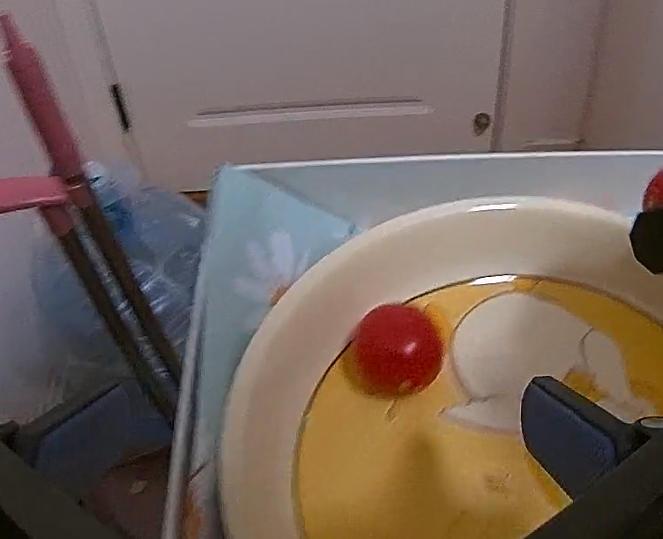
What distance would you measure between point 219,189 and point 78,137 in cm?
108.5

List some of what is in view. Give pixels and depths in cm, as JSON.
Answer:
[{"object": "plate", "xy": [510, 228], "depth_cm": 25.4}, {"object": "small red tomato", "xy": [398, 348], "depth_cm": 21.8}]

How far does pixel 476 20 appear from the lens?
1132 mm

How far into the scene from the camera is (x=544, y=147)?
136.6 centimetres

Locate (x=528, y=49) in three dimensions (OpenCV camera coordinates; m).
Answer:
(0.379, -0.418, 1.175)

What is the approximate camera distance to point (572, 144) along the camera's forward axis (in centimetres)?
136.0

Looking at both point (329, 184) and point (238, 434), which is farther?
point (329, 184)

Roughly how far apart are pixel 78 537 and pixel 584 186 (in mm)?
259

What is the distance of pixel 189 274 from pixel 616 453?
2.385ft

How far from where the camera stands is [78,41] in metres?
1.13

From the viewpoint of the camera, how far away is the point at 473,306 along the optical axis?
255 mm

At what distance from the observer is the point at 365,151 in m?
1.37

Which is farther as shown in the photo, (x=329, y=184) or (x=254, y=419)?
(x=329, y=184)

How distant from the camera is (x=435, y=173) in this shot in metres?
0.27

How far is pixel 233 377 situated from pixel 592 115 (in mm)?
1241

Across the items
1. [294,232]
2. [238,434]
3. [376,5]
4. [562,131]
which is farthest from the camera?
[562,131]

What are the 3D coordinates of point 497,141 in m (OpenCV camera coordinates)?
(0.352, -0.268, 1.348)

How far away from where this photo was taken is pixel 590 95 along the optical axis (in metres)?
1.24
